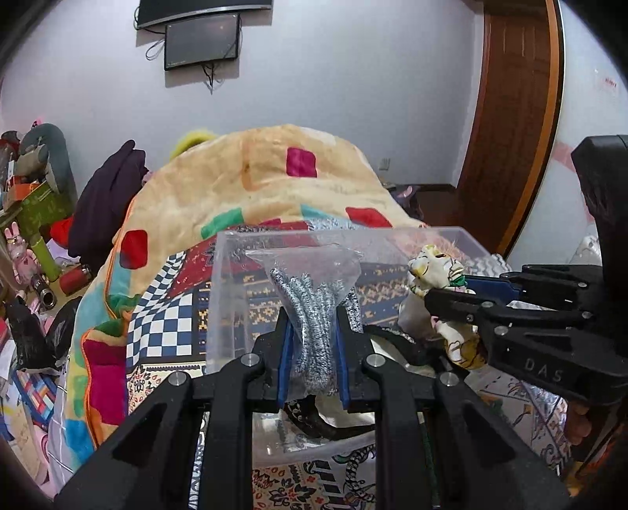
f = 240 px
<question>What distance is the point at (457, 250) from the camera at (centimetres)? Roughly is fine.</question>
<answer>24</answer>
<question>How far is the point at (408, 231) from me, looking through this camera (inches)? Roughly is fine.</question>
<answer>9</answer>
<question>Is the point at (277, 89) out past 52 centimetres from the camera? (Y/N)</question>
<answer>Y.</answer>
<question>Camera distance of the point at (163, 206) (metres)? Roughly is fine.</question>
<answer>0.49</answer>
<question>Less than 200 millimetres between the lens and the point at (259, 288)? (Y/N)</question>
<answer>N.</answer>
